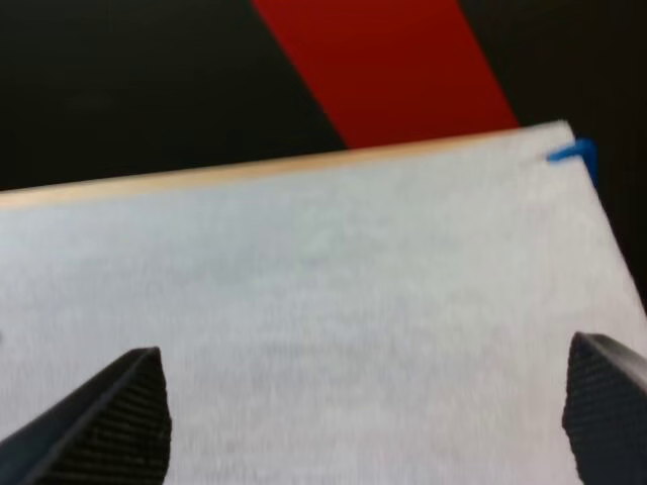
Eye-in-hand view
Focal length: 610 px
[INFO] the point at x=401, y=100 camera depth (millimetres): 1007
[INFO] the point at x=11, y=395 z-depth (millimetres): 580
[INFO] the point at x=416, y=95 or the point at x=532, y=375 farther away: point at x=416, y=95
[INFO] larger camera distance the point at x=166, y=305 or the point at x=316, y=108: point at x=316, y=108
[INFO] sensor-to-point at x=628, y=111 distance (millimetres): 944
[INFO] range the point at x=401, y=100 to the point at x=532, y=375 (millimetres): 631
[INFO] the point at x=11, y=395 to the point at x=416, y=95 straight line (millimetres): 717
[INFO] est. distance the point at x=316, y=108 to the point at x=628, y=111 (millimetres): 487
